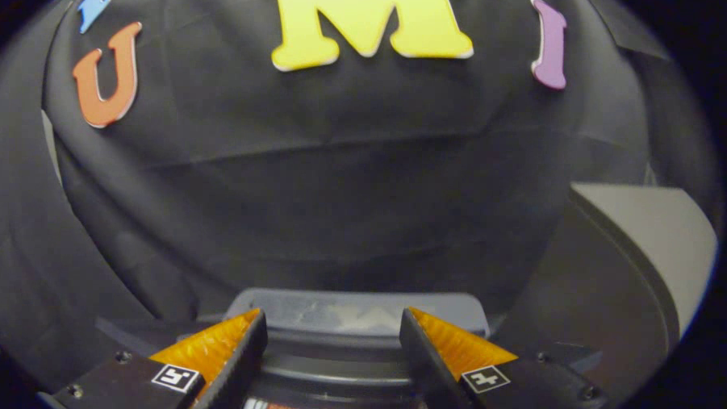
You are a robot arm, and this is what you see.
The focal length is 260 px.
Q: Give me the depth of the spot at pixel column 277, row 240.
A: I'd estimate 47.9 centimeters.
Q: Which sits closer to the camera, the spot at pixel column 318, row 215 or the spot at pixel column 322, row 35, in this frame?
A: Pretty sure it's the spot at pixel column 322, row 35.
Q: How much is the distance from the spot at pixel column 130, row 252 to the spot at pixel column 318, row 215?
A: That's roughly 51.7 centimeters.
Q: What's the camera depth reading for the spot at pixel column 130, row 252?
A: Looks like 44.3 centimeters.
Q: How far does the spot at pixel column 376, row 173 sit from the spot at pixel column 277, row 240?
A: My estimate is 24.2 centimeters.
